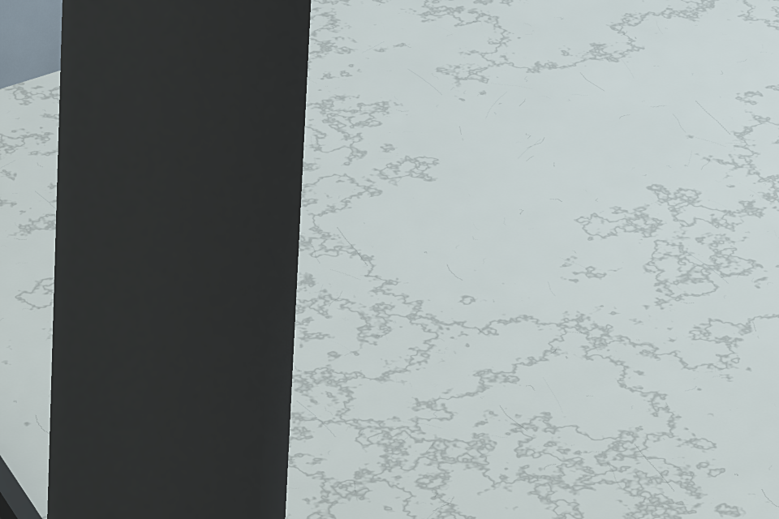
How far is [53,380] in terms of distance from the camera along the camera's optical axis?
803 mm

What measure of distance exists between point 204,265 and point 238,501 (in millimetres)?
59

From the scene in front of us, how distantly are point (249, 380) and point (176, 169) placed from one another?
0.180 ft

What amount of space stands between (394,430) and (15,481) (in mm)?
145

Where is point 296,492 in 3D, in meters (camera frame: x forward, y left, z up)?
(1.217, 0.033, -0.083)

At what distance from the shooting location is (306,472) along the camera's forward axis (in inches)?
48.33

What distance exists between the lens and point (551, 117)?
4.779ft

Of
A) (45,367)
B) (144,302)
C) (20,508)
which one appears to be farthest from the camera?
(45,367)

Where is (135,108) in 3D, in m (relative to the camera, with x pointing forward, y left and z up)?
(0.765, 0.057, 0.034)

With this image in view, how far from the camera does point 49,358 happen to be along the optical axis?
1290mm

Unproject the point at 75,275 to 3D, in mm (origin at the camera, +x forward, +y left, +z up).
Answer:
(785, 72, -4)

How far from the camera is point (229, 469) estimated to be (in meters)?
0.79

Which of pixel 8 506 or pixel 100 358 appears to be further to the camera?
pixel 8 506

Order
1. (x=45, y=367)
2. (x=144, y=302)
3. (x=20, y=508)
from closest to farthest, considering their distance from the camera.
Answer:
(x=144, y=302), (x=20, y=508), (x=45, y=367)

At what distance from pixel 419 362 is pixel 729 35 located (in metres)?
0.30

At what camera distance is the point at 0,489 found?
118.8 centimetres

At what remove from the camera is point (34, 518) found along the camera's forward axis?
1.17 m

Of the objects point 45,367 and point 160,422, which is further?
point 45,367

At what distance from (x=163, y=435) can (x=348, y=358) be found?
1.671 feet

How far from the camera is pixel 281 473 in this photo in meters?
0.81

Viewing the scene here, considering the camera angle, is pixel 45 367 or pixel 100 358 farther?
pixel 45 367

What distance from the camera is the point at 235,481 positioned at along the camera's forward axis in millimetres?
794

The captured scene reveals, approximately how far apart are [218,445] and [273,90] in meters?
0.08
